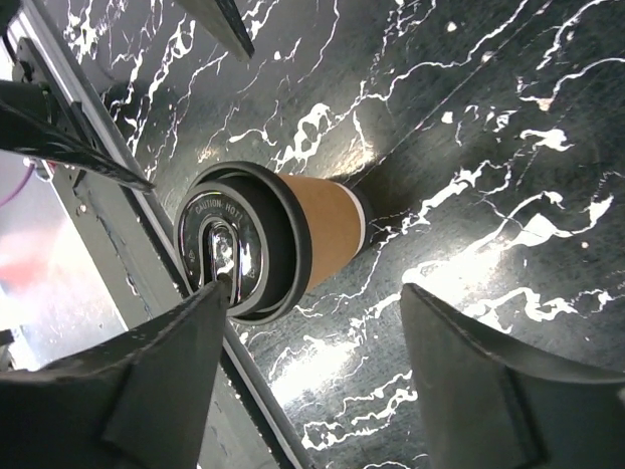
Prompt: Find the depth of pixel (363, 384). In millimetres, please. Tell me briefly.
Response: Somewhere near 291 millimeters.

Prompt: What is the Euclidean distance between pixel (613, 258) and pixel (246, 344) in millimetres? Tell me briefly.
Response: Looks like 284 millimeters.

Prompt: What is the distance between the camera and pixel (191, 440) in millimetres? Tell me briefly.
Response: 104 millimeters, roughly.

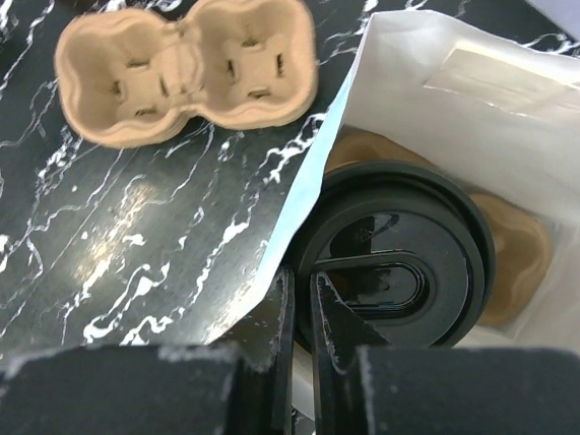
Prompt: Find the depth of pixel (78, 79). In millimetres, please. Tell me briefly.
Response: Somewhere near 342 millimeters.

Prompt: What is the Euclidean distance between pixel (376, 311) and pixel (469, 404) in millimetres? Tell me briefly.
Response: Looks like 121 millimeters.

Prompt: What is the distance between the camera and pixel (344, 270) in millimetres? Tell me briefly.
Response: 144 millimeters, roughly.

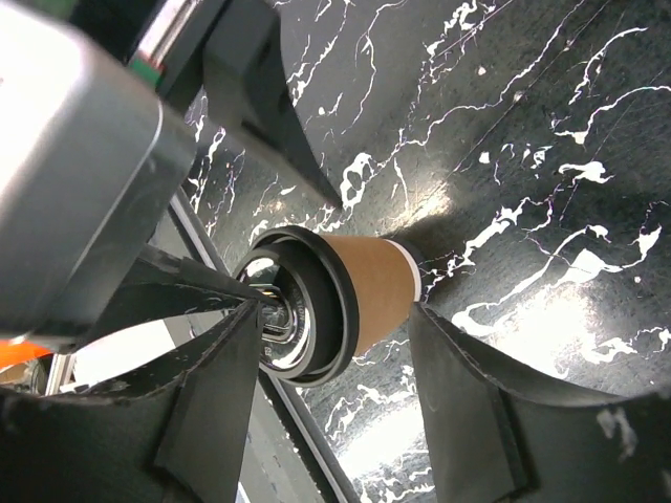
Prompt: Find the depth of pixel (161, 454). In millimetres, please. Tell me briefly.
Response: Somewhere near 65 millimeters.

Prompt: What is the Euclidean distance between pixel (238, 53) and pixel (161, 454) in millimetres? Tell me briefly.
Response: Looks like 98 millimeters.

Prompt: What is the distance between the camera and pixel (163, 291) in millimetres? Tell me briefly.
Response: 142 millimeters, roughly.

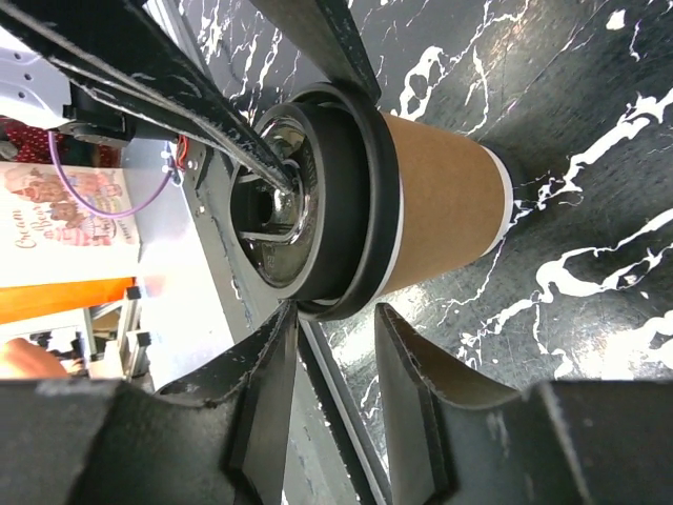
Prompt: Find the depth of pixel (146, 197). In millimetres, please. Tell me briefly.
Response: Somewhere near 737 millimeters.

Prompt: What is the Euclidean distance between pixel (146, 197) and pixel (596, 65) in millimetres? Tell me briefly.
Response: Looks like 732 millimeters.

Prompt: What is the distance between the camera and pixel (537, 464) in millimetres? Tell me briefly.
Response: 34 millimeters, roughly.

